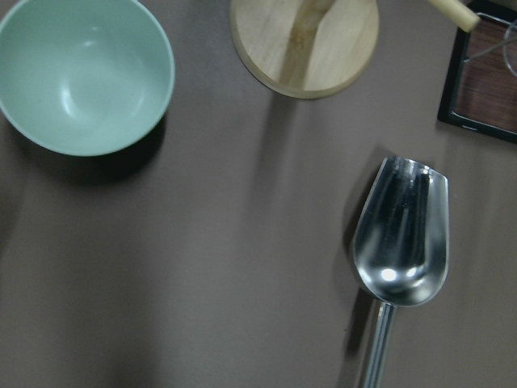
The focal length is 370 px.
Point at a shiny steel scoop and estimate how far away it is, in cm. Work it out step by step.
Location: (401, 238)
Edges: (357, 272), (446, 272)
Apparent span = 446 - 357 = 89 px
True span: about 8.7 cm
Depth = focal length * true span / apparent span = 370 * 8.7 / 89 = 36.2 cm
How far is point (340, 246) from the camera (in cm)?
37.7
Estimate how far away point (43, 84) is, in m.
0.317
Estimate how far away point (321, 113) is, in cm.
37.4
